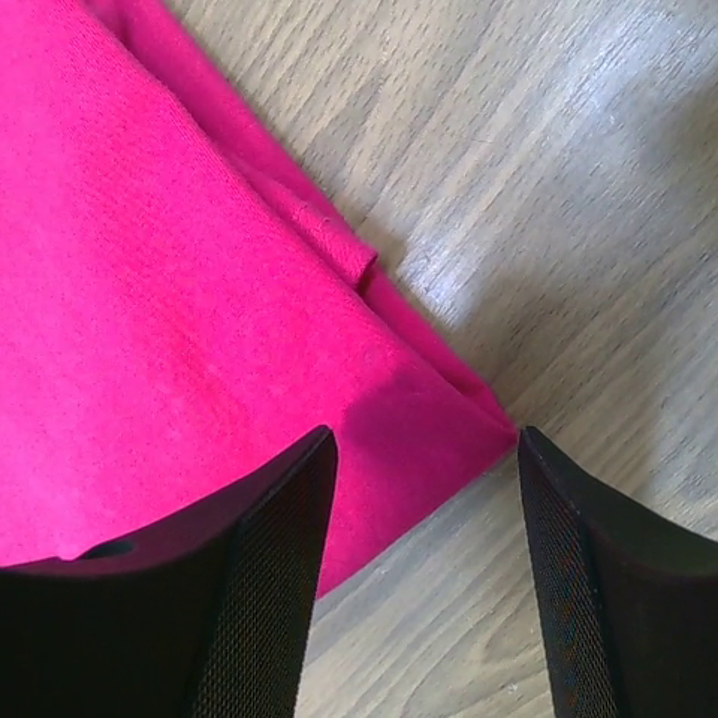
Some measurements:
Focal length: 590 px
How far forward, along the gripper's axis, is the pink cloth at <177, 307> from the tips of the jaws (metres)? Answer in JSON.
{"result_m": 0.038}
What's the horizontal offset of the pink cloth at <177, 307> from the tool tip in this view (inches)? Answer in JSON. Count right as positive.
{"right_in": -2.8}
